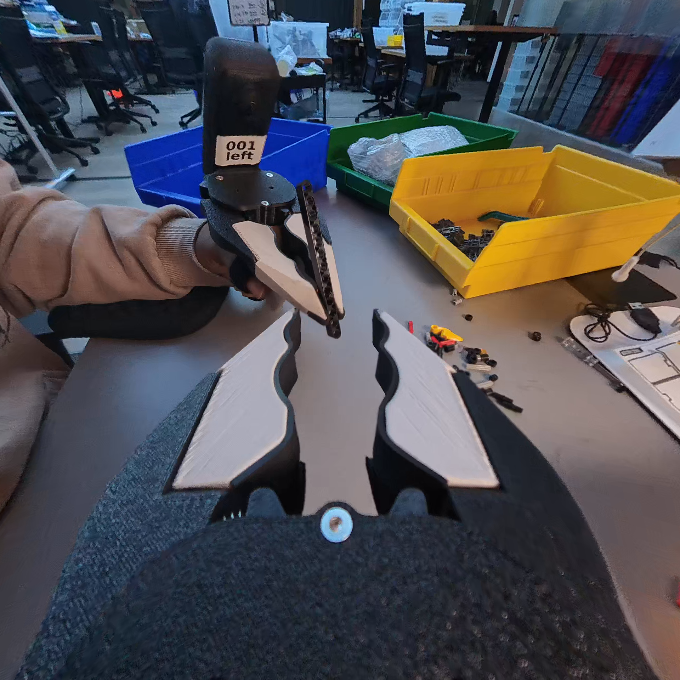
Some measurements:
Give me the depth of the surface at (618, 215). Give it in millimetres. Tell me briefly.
About 310mm.
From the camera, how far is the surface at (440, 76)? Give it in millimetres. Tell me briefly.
Roughly 2908mm.
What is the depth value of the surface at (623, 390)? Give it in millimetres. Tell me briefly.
Estimated at 260mm.
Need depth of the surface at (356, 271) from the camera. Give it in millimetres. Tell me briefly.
Estimated at 392mm.
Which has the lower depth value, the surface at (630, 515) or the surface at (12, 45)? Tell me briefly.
The surface at (630, 515), I think.
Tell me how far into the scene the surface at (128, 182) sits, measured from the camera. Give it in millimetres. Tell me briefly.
About 2457mm.
